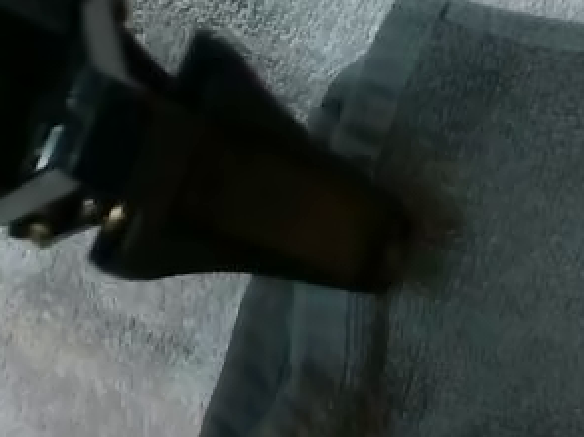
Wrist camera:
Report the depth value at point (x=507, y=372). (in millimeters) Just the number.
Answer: 308
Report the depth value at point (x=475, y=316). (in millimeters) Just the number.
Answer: 315
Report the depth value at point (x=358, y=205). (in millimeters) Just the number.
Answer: 283
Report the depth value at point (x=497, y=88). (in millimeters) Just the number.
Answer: 324
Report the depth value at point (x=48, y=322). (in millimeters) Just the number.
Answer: 373
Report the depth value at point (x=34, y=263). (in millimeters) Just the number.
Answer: 378
